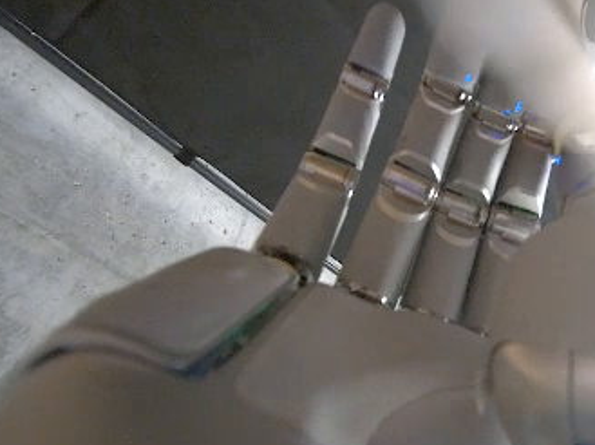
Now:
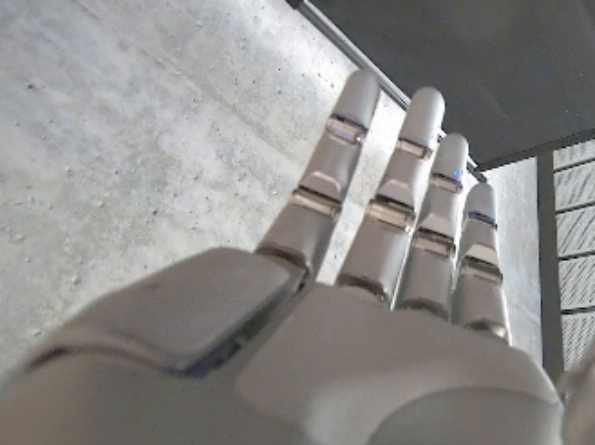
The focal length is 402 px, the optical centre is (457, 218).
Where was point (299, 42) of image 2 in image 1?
[190, 193]
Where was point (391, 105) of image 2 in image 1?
hidden
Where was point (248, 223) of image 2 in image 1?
hidden
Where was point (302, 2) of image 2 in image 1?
[194, 159]
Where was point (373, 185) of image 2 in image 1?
hidden
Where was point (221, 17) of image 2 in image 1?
[104, 176]
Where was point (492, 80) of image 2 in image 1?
hidden
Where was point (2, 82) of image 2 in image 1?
out of view
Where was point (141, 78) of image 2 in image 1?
out of view
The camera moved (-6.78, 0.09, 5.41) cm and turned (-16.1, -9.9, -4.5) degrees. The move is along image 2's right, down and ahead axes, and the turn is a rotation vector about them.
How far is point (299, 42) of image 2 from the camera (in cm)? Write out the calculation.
In image 1: (190, 193)
Lens distortion: small, but non-square pixels can throw off triangulation
Estimated depth ≈ 76.2 cm
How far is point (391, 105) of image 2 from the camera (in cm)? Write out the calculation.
In image 1: hidden, so can't triangulate
Estimated depth ≈ 88.7 cm
